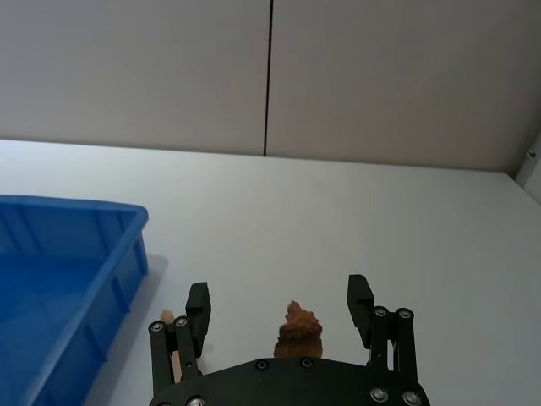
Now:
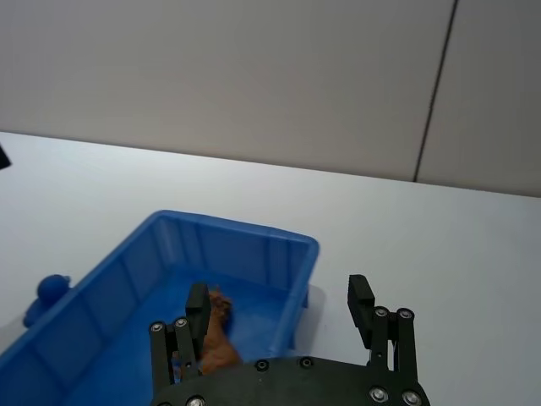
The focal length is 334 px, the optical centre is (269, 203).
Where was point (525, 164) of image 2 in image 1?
[345, 135]
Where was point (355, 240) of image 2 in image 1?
[202, 211]
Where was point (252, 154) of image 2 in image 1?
[105, 138]
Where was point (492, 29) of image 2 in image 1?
[303, 18]
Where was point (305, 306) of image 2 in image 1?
[145, 274]
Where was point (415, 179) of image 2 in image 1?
[264, 153]
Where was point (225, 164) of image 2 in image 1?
[75, 149]
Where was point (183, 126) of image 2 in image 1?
[20, 110]
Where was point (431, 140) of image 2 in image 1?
[271, 117]
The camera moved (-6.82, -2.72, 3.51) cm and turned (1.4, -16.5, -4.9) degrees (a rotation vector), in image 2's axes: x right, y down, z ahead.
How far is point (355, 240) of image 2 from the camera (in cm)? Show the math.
In image 1: (202, 211)
Lens distortion: small
With the camera's turn undone = (202, 211) rotated by (-1.4, 16.5, 4.9) degrees = (298, 217)
Disparity in x = 298 - 355 = -57 px
Pixels from centre = 298 - 269 = 29 px
Depth = (focal length · move right - pixels from centre · move ahead) / disparity = (334 · (-6.82) - 29 · 3.51) / (-57) = (-2277.88 - 101.79) / (-57) = -2379.67 / (-57) = 41.7 cm
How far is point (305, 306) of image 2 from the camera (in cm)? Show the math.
In image 1: (145, 274)
Lens distortion: small
With the camera's turn undone = (145, 274) rotated by (-1.4, 16.5, 4.9) degrees = (240, 272)
Disparity in x = 240 - 305 = -65 px
Pixels from centre = 240 - 269 = -29 px
Depth = (focal length · move right - pixels from centre · move ahead) / disparity = (334 · (-6.82) - (-29) · 3.51) / (-65) = (-2277.88 - (-101.79)) / (-65) = -2176.09 / (-65) = 33.5 cm
